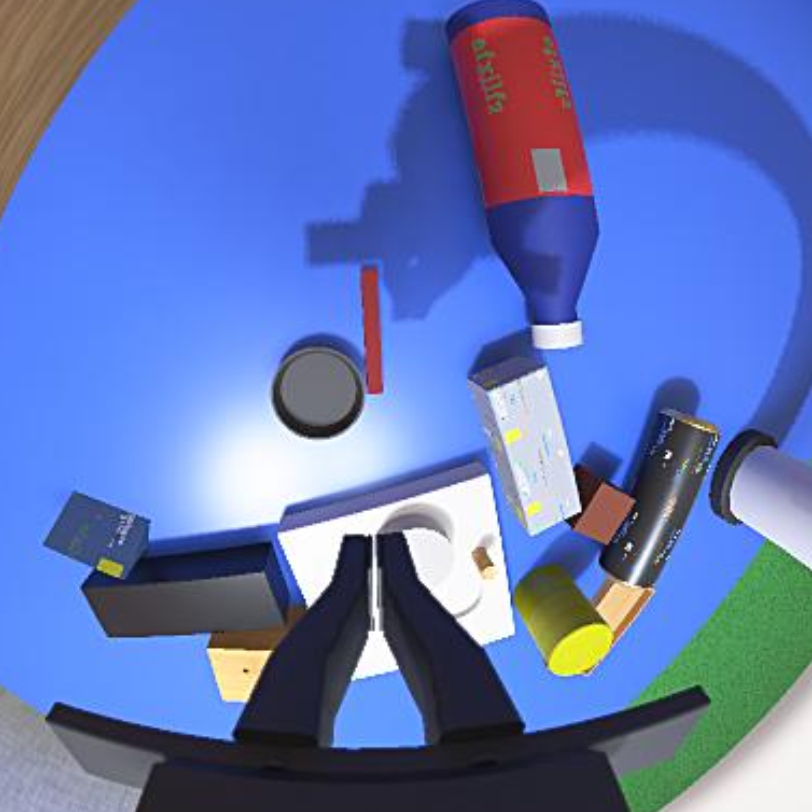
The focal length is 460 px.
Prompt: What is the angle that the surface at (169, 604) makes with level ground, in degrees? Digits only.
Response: 0

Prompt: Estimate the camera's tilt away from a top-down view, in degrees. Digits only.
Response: 17

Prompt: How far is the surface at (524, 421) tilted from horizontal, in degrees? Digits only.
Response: 0

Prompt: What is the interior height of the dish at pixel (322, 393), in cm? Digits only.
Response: 1.2

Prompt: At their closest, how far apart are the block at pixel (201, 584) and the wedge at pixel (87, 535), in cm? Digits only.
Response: 1.0

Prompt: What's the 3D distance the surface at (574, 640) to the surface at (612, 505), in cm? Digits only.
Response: 9.5

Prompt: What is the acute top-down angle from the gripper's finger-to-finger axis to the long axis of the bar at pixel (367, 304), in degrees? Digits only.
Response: 89

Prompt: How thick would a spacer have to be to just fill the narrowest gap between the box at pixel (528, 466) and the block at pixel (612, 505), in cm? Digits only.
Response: 0.7

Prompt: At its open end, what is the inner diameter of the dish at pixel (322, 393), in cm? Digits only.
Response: 5.3

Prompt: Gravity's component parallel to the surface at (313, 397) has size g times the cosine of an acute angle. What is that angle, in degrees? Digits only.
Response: 90

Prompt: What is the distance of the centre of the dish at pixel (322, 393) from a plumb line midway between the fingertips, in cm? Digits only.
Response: 3.0

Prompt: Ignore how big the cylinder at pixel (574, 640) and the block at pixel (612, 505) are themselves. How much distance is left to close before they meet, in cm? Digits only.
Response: 4.1

